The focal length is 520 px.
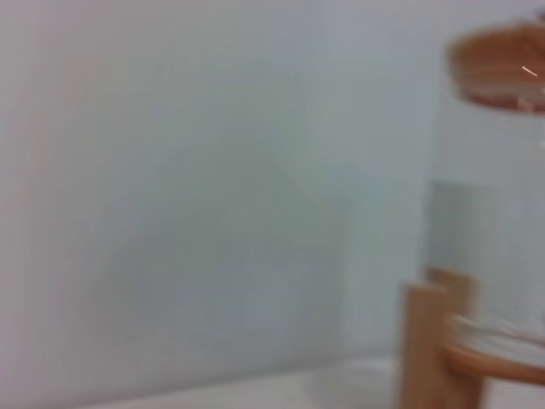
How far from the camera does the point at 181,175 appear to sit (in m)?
0.47

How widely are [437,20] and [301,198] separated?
28.8 centimetres

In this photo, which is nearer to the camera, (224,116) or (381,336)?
(224,116)

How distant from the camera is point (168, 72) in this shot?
0.45 metres

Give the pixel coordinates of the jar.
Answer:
[502, 212]

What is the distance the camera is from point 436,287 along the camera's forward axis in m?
0.37

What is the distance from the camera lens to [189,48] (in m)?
0.45

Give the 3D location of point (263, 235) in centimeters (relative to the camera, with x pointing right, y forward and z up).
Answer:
(-0.3, 53.4, -3.0)

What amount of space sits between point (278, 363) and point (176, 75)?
322 mm

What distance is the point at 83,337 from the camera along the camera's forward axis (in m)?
0.44

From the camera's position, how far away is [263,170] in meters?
0.52

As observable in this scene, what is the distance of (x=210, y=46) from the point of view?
0.46 metres

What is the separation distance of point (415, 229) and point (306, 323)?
20.3cm

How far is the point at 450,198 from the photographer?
0.40m

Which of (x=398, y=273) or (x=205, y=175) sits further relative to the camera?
(x=398, y=273)

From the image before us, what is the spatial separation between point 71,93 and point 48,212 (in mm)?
94

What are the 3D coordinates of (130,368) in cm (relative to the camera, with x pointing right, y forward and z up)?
(-12.2, 46.8, -14.5)
